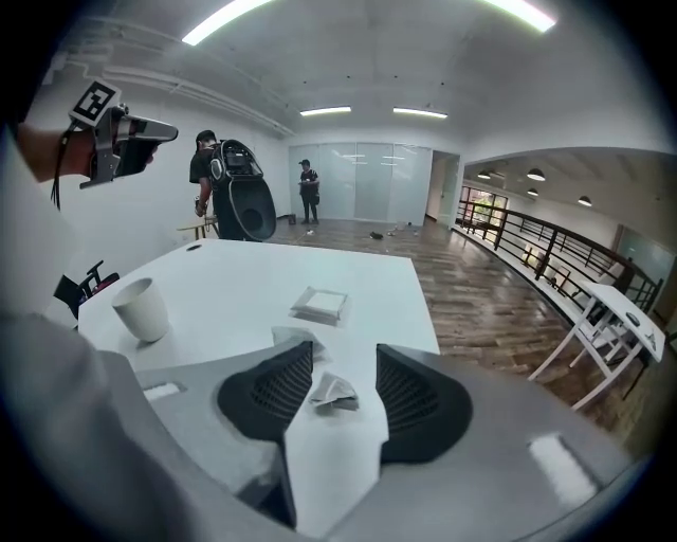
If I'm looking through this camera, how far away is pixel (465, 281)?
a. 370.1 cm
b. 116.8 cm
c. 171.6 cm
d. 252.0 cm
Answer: c
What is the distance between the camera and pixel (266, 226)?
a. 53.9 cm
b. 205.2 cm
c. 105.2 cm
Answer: c
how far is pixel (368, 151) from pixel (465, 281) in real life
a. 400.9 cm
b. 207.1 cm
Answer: a
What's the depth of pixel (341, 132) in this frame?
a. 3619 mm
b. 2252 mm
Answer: a
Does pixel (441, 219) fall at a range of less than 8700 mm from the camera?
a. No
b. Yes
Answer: b
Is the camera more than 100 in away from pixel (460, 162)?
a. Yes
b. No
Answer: a
